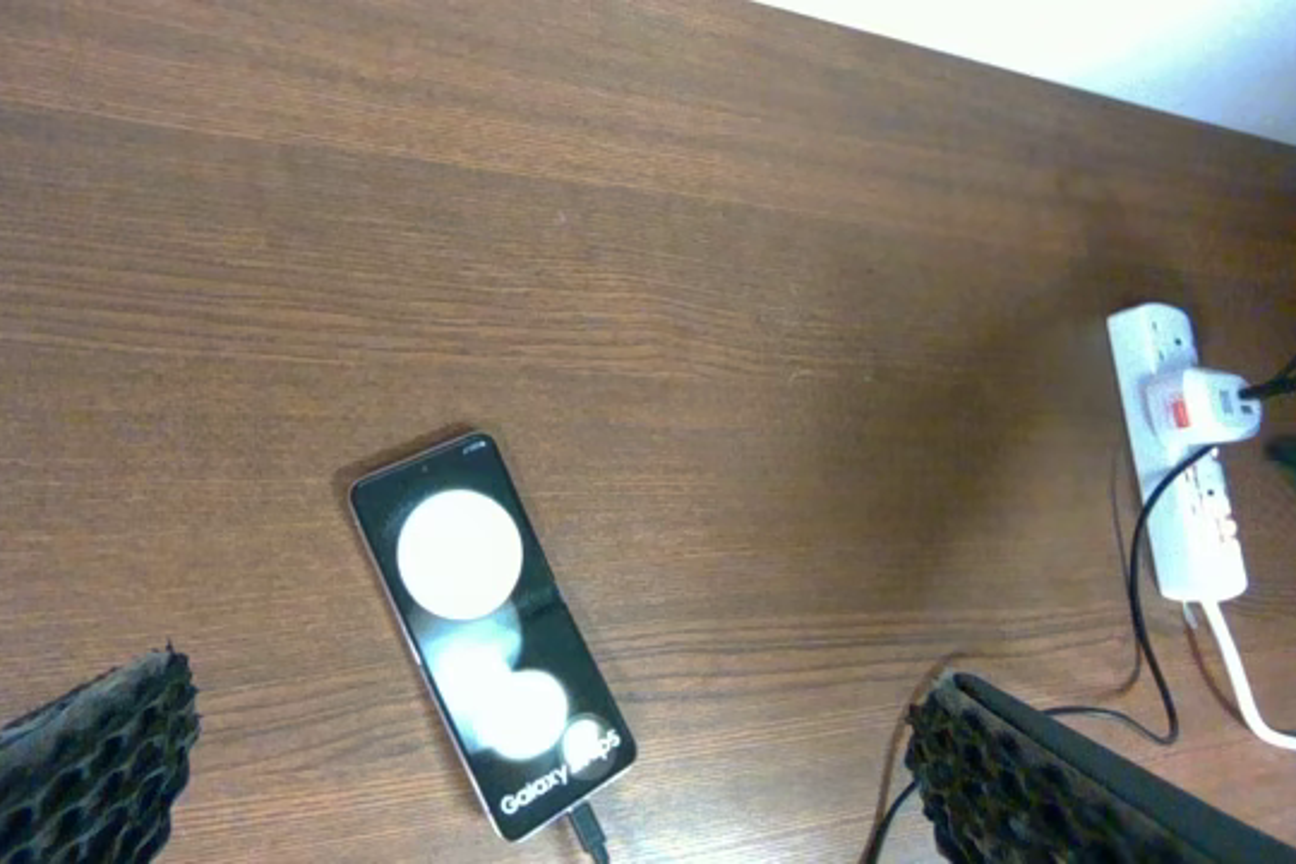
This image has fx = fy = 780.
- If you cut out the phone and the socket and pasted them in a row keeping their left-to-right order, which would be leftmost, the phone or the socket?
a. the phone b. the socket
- a
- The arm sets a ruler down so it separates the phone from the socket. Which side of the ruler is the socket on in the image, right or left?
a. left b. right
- b
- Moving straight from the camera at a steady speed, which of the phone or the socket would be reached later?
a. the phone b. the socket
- b
